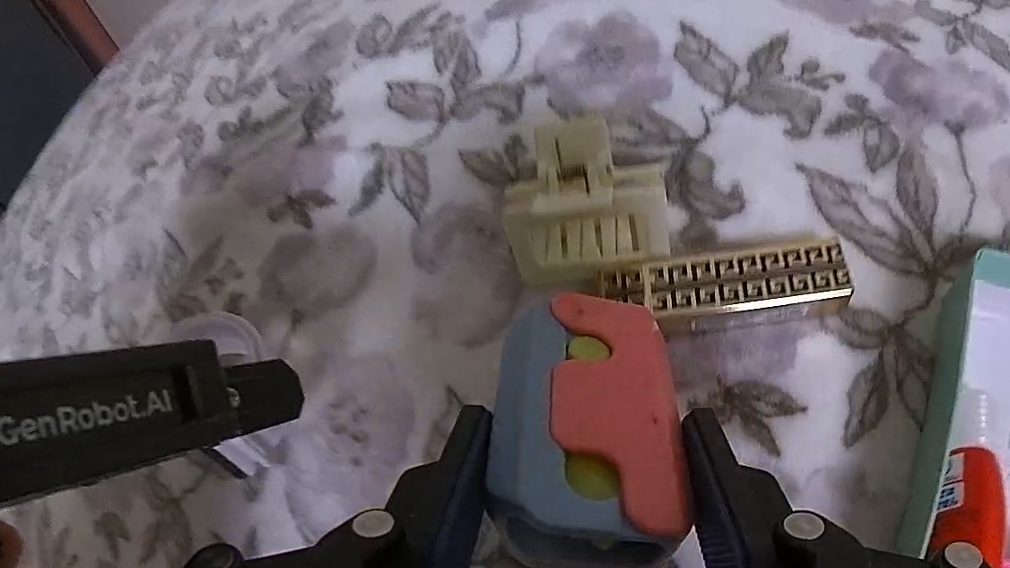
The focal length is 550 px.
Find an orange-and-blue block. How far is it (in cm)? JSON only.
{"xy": [588, 487], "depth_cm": 10.1}
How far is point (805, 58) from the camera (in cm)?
22.1
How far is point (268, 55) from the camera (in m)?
0.340
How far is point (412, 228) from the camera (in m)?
0.220
